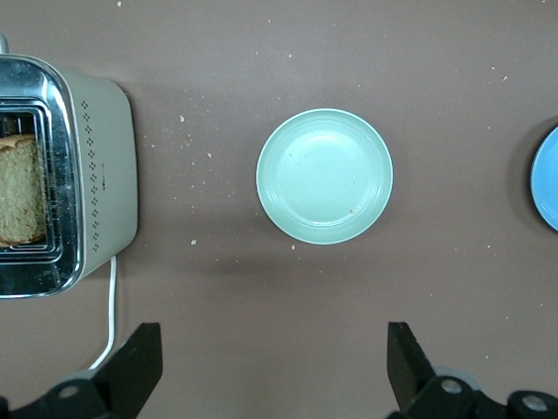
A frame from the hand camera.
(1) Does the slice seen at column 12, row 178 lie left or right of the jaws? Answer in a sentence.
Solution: To line up with the slice seen at column 12, row 178, the gripper must shift left.
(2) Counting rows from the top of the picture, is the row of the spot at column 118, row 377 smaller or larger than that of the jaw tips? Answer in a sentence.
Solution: The row number is larger for the spot at column 118, row 377.
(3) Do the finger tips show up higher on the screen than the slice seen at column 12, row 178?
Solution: No.
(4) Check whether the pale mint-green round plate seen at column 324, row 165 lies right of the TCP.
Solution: yes
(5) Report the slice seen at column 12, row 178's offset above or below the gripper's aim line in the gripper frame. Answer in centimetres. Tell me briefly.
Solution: It's 5.1 centimeters up in the gripper's frame.
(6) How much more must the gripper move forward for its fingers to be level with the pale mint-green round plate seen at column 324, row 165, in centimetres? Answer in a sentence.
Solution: Along where the gripper points, the separation between its tips and the pale mint-green round plate seen at column 324, row 165 is 41.6 centimeters.
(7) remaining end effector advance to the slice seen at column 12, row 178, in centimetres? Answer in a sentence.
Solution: The gripper's remaining advance to be level with the slice seen at column 12, row 178 is 20.4 centimeters.
